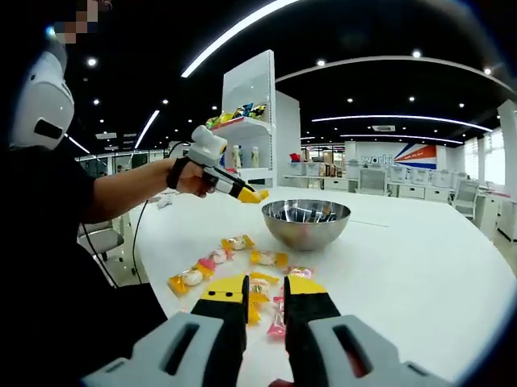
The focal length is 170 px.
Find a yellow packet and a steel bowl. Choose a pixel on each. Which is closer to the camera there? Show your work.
Yellow packet: pixel (241, 242), depth ≈ 37.8 cm
Steel bowl: pixel (302, 223), depth ≈ 28.2 cm
Compare the depths: 28.2 < 37.8
Closer to the camera: steel bowl
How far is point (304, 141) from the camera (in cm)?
596.4
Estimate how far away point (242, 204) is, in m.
0.833
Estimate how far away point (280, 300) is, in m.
0.194
